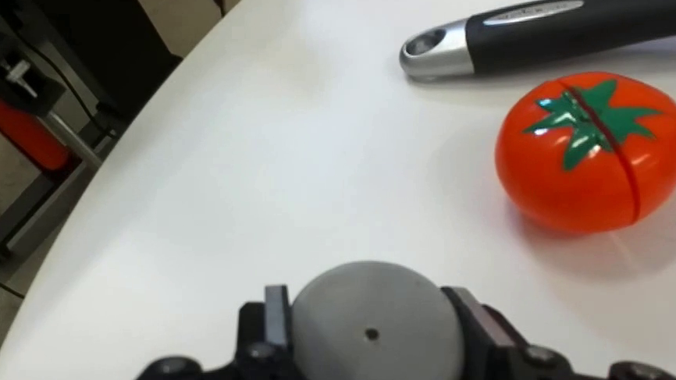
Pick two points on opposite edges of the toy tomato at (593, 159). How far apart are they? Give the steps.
Physical size ≈ 5.6 cm
Endpoints: (593, 72), (593, 232)
Size in the image = 232 - 72 = 160 px
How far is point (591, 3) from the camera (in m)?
0.229
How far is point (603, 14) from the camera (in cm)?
22.7
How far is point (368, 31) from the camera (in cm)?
30.7
